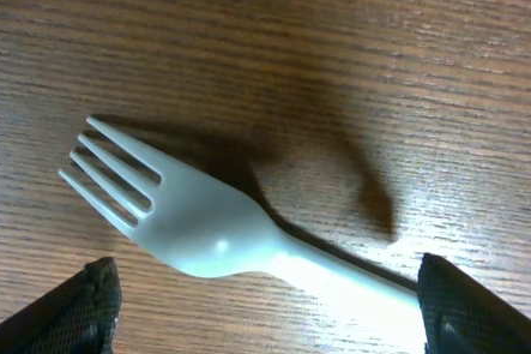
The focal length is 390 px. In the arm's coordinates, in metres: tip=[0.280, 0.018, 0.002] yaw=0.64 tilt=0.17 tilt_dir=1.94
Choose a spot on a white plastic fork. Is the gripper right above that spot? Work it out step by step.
White plastic fork: at (207, 232)
Spot straight below the gripper: (257, 266)
Offset right in the image ≈ -0.012 m
Offset up in the image ≈ 0.011 m
Image right, in the arm's axes = (cos(yaw), sin(yaw)) = (cos(0.64), sin(0.64)) = (0.802, 0.597)
Image up, in the arm's axes = (-sin(yaw), cos(yaw)) = (-0.597, 0.802)
Move = offset right · image right + offset up · image up = -0.012 · (0.802, 0.597) + 0.011 · (-0.597, 0.802) = (-0.016, 0.002) m
Target = tip + move = (0.280, 0.018) + (-0.016, 0.002) = (0.264, 0.020) m
Length of the move = √((-0.016)² + 0.002²) = 0.016 m
Lined up (within 0.02 m)? 0.016 < 0.02, so yes
